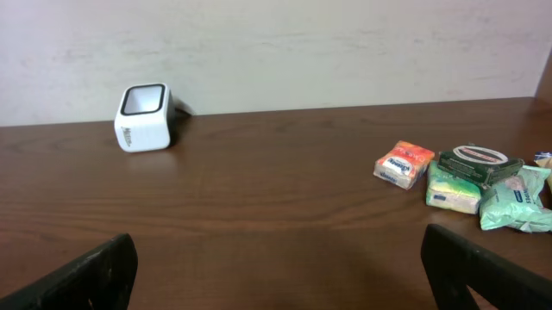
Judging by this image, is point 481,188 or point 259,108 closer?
point 481,188

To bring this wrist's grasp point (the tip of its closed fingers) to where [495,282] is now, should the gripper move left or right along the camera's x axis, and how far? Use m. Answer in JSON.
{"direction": "right", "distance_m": 0.052}

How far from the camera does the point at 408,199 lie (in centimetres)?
34.8

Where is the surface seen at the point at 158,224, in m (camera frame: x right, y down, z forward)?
(-0.140, 0.086, 0.339)

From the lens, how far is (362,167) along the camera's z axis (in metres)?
0.41

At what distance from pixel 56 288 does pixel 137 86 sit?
0.51 meters

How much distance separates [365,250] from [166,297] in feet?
0.65

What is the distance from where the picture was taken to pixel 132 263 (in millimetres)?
91

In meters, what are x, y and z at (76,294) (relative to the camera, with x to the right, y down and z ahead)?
(-0.047, 0.033, 0.066)

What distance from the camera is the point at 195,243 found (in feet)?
1.02

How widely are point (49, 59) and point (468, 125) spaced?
0.80m

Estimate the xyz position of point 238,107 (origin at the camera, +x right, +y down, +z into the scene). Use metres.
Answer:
(-0.074, -0.098, 0.591)

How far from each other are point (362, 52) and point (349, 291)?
0.43m

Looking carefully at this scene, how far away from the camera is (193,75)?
0.55 meters

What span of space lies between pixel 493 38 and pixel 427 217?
425 millimetres

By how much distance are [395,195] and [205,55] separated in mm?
412

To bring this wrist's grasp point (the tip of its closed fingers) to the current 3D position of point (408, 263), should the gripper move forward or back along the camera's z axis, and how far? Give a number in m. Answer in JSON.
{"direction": "forward", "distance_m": 0.176}

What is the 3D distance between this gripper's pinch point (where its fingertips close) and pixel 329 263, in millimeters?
204

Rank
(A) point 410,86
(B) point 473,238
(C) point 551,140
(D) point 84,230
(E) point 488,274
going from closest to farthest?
1. (E) point 488,274
2. (B) point 473,238
3. (D) point 84,230
4. (C) point 551,140
5. (A) point 410,86

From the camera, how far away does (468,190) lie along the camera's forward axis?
0.31 meters

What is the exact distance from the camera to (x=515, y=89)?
57.2 centimetres

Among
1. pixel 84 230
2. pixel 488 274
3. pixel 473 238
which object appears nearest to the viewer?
pixel 488 274

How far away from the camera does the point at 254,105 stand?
58.8cm

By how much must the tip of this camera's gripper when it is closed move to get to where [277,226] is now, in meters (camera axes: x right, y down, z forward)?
(0.005, 0.049, 0.228)

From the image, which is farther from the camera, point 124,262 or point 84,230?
point 84,230

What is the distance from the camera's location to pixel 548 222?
0.28 metres
